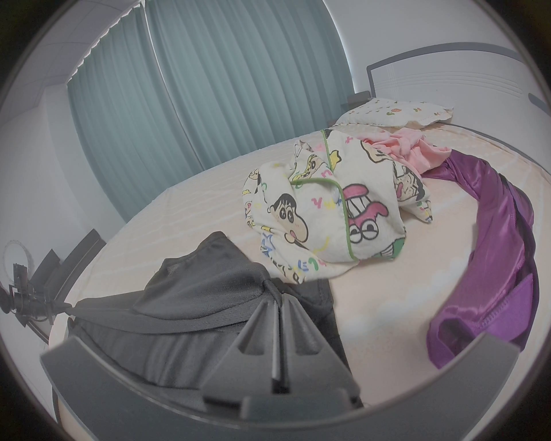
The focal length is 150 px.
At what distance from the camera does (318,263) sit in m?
0.120

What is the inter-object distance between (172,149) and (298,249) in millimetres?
1804

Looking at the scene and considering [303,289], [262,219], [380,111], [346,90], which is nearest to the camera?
[303,289]

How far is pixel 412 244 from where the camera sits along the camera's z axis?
0.119 m

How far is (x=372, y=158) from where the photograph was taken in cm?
9.3

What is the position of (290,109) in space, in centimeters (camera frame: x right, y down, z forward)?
(13.9, -103.1, 118.9)

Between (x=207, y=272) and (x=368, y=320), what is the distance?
0.172 meters

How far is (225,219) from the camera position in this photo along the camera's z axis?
284 mm

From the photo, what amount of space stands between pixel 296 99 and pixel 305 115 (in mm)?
176

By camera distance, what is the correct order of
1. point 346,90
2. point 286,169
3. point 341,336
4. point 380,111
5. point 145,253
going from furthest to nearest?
point 346,90
point 380,111
point 145,253
point 286,169
point 341,336

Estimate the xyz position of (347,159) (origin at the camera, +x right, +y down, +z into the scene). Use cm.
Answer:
(5.7, -4.8, 10.6)

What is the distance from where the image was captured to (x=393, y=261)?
115 millimetres

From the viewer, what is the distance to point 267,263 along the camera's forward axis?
0.162 m

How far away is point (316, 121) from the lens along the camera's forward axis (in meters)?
1.272

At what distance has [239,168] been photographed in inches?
25.87

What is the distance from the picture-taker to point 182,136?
124.3 centimetres

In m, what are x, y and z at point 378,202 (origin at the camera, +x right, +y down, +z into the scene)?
(0.072, -0.013, 0.091)

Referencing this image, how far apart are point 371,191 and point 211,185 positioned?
0.597 metres

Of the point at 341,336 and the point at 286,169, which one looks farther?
the point at 286,169

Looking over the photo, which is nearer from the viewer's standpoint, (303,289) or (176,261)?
(303,289)

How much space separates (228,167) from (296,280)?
83.2 centimetres

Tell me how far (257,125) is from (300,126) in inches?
16.28

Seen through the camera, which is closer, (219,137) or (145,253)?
(145,253)
